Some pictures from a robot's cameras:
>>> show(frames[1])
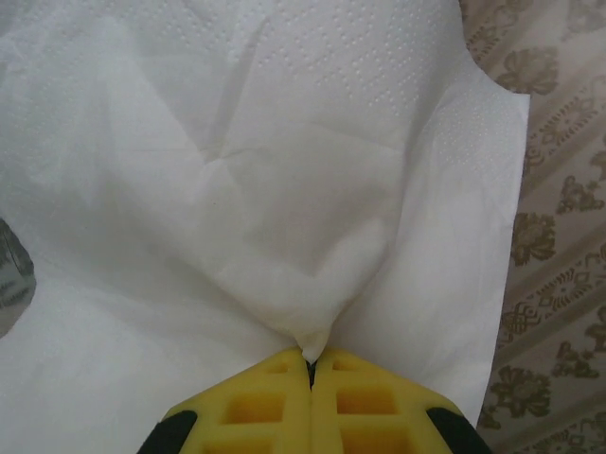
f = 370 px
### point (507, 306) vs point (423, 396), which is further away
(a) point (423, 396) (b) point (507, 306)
(b) point (507, 306)

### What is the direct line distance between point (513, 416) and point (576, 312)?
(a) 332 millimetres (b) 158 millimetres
(b) 158 millimetres

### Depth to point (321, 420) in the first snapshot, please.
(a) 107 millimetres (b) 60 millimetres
(b) 60 millimetres

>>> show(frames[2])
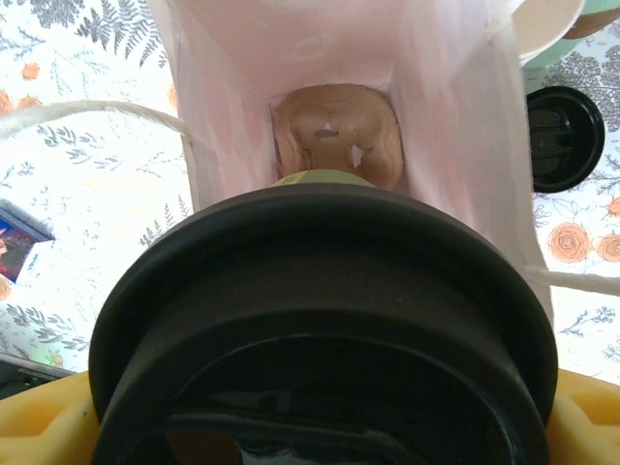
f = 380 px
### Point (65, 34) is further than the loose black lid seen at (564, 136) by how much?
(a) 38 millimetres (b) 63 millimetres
(b) 63 millimetres

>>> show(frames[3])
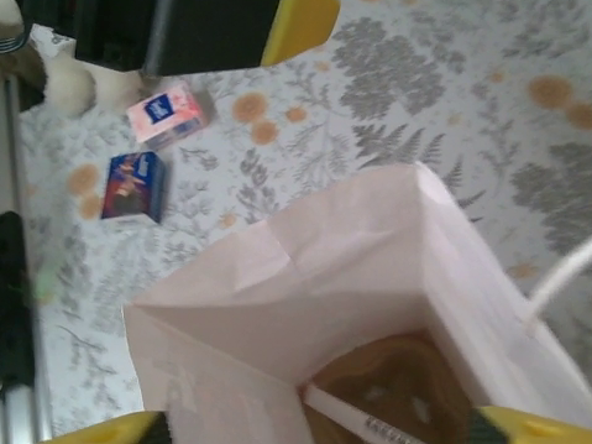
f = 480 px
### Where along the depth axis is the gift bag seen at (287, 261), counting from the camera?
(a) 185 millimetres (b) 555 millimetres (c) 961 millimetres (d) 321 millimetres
(a) 185 millimetres

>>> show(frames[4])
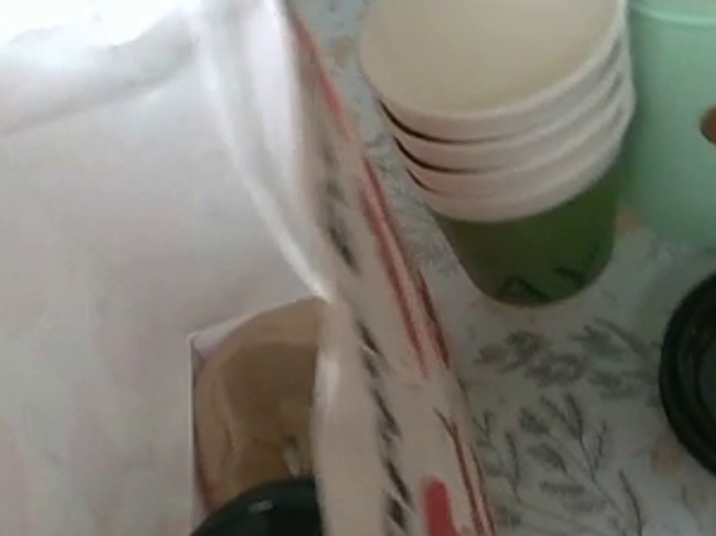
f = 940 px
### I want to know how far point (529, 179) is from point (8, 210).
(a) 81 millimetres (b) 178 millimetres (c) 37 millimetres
(b) 178 millimetres

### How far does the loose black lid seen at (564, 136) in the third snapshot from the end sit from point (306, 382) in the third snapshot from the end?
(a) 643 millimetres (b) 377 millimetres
(b) 377 millimetres

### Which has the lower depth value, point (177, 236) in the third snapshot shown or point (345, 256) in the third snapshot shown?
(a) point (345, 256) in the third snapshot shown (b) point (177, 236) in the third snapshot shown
(a) point (345, 256) in the third snapshot shown

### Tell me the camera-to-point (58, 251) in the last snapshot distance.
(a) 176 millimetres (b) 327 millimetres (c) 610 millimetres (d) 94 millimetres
(b) 327 millimetres

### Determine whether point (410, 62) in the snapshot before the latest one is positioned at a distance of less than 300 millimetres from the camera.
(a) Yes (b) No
(b) No

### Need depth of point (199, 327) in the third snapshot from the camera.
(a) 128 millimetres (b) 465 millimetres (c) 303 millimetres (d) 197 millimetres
(d) 197 millimetres

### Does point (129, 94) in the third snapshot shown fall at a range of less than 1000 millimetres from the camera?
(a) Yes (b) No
(a) Yes

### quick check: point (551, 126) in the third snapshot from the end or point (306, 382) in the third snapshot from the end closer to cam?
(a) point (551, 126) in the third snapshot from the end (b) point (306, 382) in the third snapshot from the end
(b) point (306, 382) in the third snapshot from the end

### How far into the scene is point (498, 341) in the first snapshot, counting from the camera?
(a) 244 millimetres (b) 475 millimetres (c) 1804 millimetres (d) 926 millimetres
(b) 475 millimetres

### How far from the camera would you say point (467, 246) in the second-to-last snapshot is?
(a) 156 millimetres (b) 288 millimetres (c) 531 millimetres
(a) 156 millimetres

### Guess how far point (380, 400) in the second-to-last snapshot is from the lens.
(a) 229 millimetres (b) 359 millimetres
(b) 359 millimetres

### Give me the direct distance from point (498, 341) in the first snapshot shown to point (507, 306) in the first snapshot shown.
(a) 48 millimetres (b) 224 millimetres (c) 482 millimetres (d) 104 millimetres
(a) 48 millimetres

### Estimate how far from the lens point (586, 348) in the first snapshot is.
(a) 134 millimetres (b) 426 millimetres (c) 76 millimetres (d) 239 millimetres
(b) 426 millimetres

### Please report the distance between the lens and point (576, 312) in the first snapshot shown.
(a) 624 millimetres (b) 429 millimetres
(b) 429 millimetres

